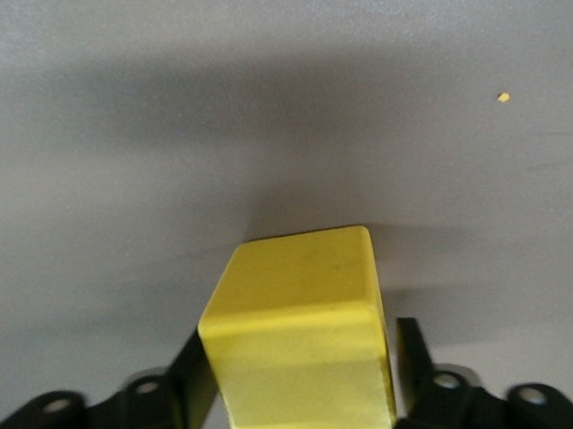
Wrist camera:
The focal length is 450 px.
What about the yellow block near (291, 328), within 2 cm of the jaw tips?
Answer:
No.
